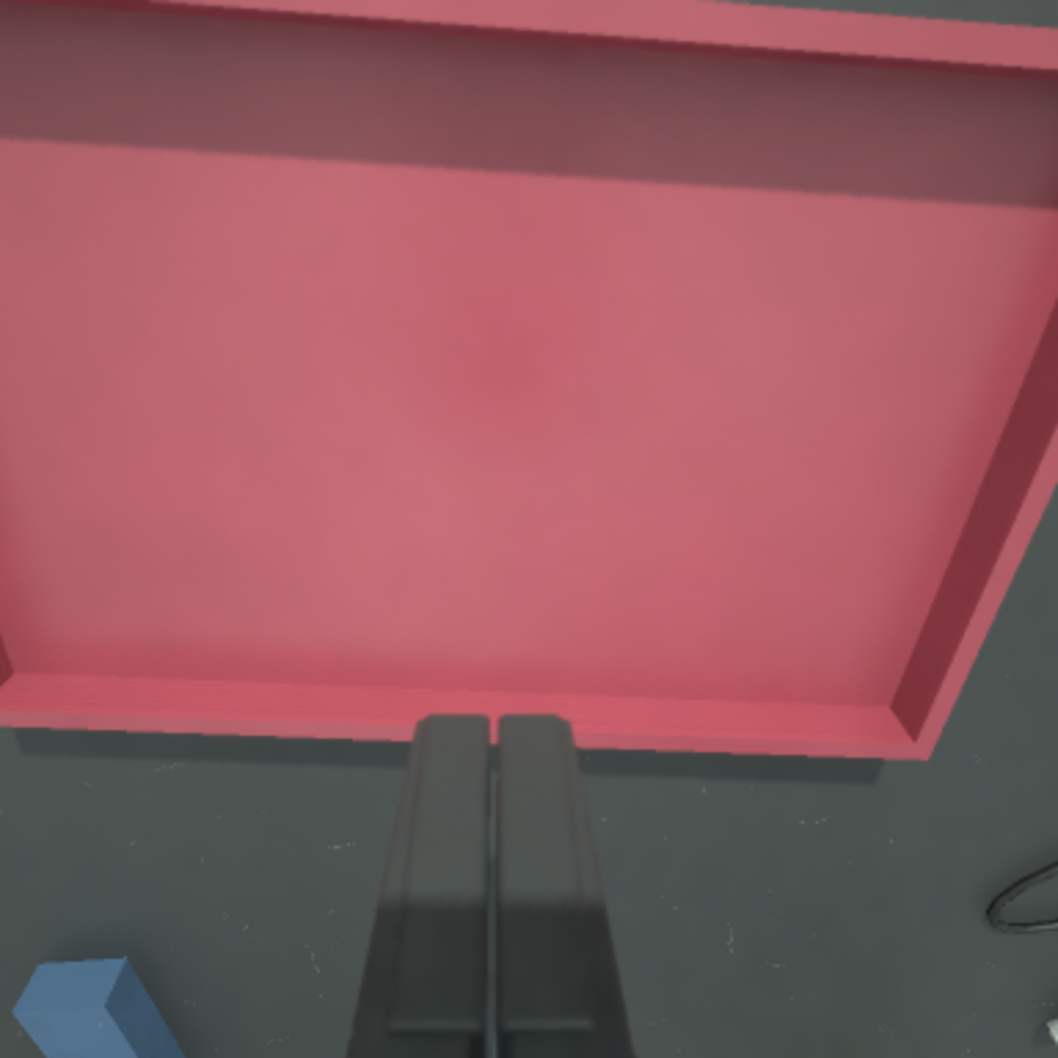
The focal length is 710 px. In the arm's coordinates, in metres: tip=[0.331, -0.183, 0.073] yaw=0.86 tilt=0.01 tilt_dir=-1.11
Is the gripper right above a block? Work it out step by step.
Block: pixel (92, 1012)
Where the gripper would land: (497, 519)
Error right in the picture ≈ -0.144 m
Error up in the picture ≈ -0.194 m
Picture right, in the arm's axes = (cos(yaw), sin(yaw)) = (cos(0.86), sin(0.86)) = (0.652, 0.758)
Picture up, in the arm's axes = (-sin(yaw), cos(yaw)) = (-0.758, 0.652)
Move = error right * picture right + error up * picture up = -0.144 * (0.652, 0.758) + (-0.194) * (-0.758, 0.652) = (0.053, -0.236) m
Goal = tip + move = (0.331, -0.183) + (0.053, -0.236) = (0.384, -0.419) m
Length of the move = sqrt(0.053^2 + (-0.236)^2) = 0.242 m
Lined up (within 0.02 m)? 0.242 >= 0.02, so no
